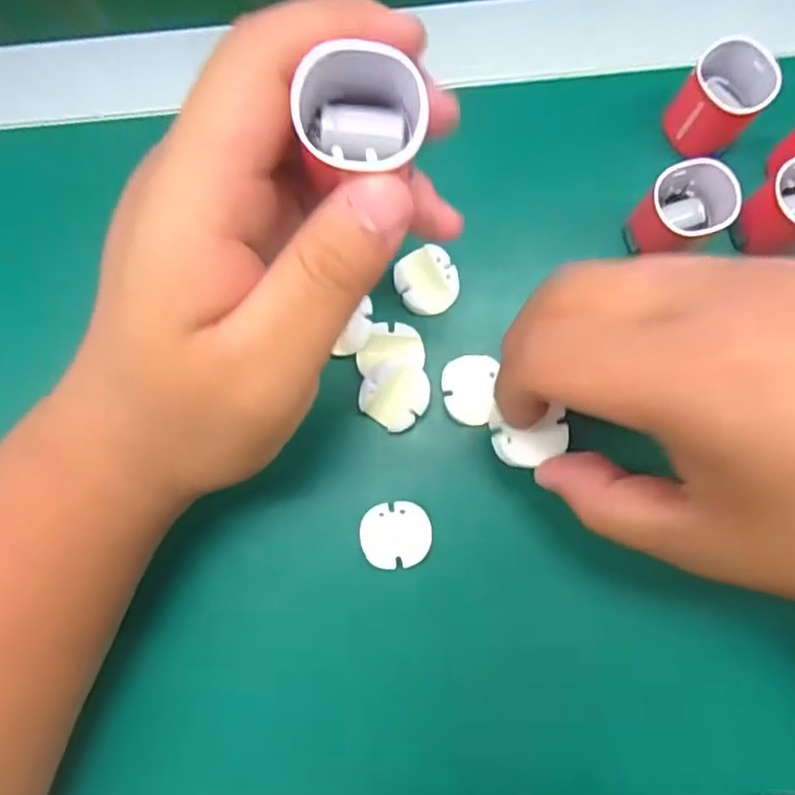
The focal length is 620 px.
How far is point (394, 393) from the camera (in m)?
0.24
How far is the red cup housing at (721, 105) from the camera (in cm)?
24.6
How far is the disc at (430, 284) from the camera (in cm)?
25.7
